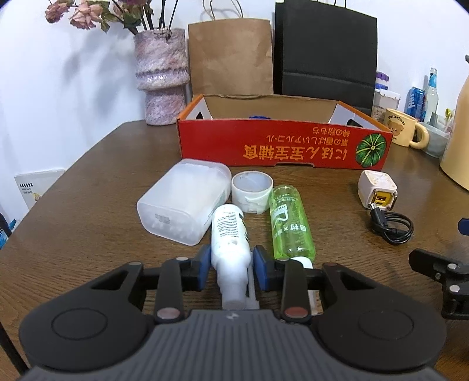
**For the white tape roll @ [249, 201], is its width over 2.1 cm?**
yes

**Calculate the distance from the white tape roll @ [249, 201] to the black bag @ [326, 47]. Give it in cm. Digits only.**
43.8

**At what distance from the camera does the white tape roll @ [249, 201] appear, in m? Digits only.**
0.217

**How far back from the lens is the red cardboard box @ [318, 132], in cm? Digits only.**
27.4

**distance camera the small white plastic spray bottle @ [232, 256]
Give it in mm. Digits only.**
128

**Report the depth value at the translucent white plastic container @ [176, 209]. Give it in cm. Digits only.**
17.5

